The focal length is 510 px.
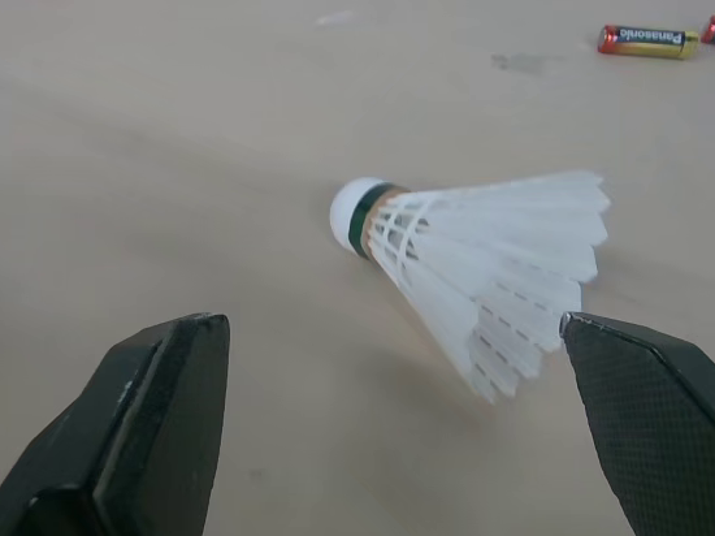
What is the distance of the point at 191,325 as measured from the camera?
0.08 meters

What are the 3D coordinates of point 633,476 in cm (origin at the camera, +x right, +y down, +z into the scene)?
(4.2, 3.2, 7.7)

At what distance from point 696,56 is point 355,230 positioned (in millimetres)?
221

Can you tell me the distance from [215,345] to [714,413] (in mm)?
75

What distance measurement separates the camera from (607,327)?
8.8cm

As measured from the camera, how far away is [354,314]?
0.558 feet

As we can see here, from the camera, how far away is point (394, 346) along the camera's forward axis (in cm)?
16.1

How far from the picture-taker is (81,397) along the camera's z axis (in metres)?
0.06

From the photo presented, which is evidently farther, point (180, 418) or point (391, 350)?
point (391, 350)

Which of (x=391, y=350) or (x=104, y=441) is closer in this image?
(x=104, y=441)

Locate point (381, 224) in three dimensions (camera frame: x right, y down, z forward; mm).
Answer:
(8, -14, 167)

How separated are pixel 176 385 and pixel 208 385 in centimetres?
1.7

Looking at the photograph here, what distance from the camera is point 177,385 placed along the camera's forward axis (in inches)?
2.67

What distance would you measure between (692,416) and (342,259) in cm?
13.4

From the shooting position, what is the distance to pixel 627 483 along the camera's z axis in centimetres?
7.8

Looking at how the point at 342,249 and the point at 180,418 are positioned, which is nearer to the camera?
the point at 180,418

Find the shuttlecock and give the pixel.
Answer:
[476, 281]

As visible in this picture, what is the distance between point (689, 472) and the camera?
2.56 inches
